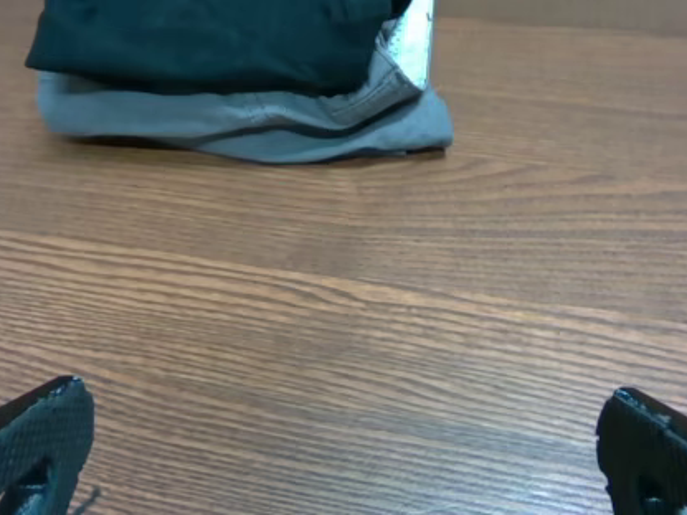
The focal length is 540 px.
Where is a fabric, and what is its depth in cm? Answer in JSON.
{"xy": [195, 5], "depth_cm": 32.4}
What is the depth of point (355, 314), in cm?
26.3
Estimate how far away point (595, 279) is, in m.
0.281
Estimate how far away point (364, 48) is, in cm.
30.5
